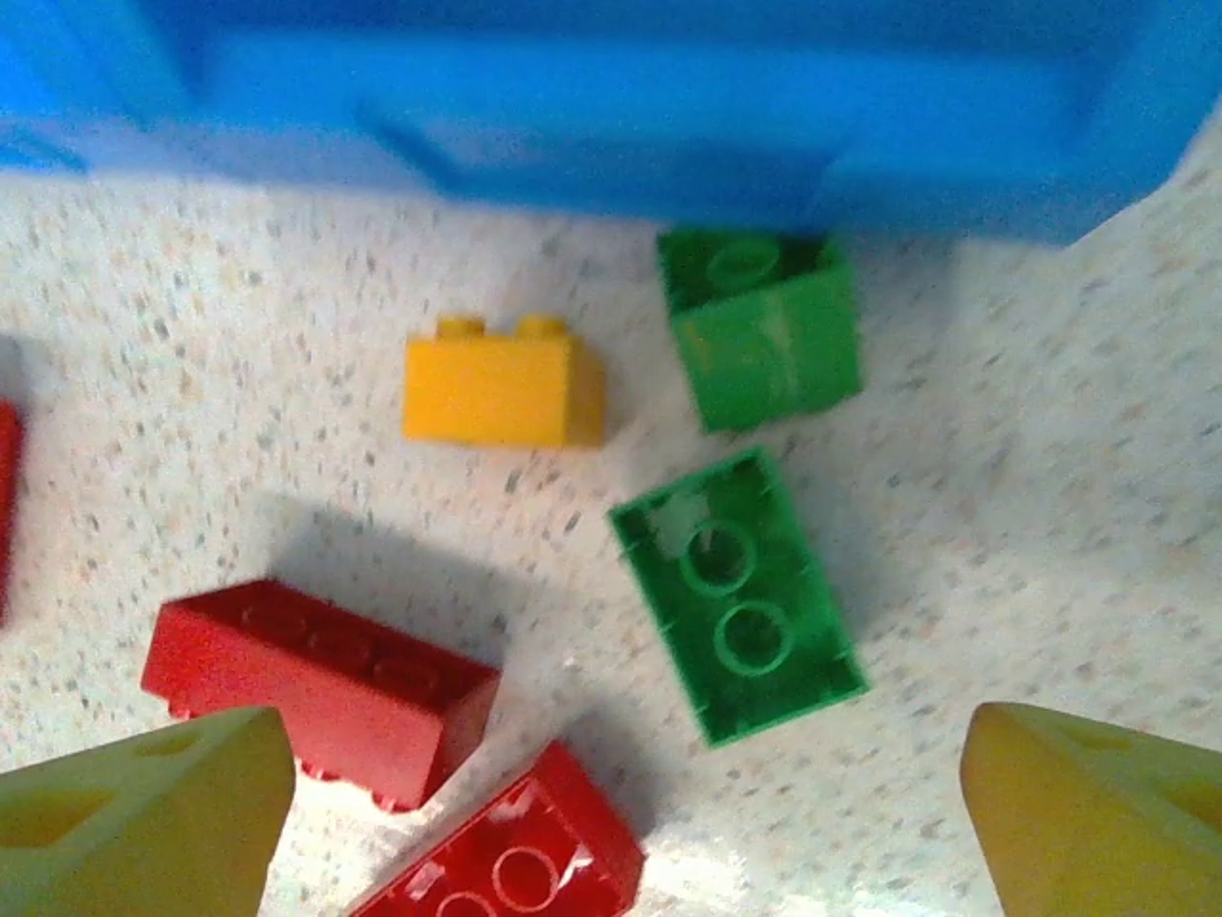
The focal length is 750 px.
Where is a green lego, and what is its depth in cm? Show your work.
Position in the image: (728, 572)
Opposite edges: (686, 478), (791, 718)
Size in pixels = √((791 − 686)² + (718 − 478)²) = 262 px
True size ≈ 4.8 cm
Distance = focal length × true size / size in pixels = 750 × 4.8 / 262 = 13.7 cm
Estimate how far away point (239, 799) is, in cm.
8.2
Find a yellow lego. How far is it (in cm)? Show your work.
Position in the image: (527, 386)
Opposite edges: (504, 335), (504, 444)
Size in pixels = 444 − 335 = 109 px
True size ≈ 2.0 cm
Distance = focal length × true size / size in pixels = 750 × 2.0 / 109 = 13.8 cm
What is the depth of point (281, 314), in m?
0.177
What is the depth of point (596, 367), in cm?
15.4
